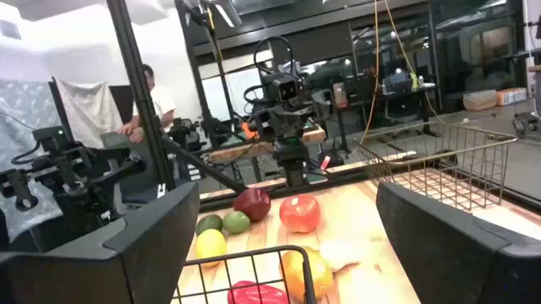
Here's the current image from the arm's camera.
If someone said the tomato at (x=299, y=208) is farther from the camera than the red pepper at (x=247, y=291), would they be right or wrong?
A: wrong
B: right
B: right
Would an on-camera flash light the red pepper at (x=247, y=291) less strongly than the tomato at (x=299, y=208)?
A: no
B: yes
A: no
